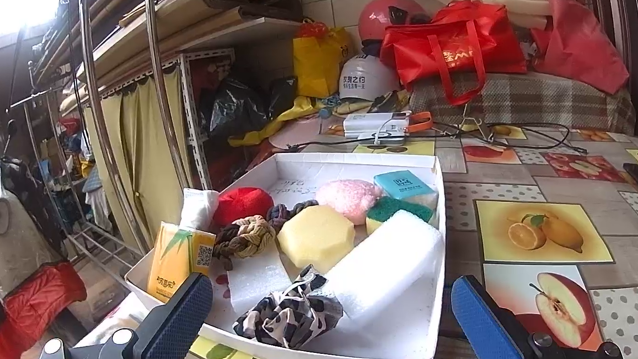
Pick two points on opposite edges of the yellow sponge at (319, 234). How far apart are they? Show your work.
True size ≈ 5.9 cm
Edges: (291, 261), (341, 215)
Size in the image = √((341 − 291)² + (261 − 215)²) = 68 px
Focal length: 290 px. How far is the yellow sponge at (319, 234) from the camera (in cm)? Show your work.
Distance = focal length × true size ÷ size in the image = 290 × 5.9 ÷ 68 = 25.2 cm
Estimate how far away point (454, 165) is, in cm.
43.6
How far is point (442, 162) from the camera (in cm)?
45.4
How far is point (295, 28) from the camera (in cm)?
93.1
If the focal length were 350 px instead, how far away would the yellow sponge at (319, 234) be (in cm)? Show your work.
Distance = focal length × true size ÷ size in the image = 350 × 5.9 ÷ 68 = 30.4 cm
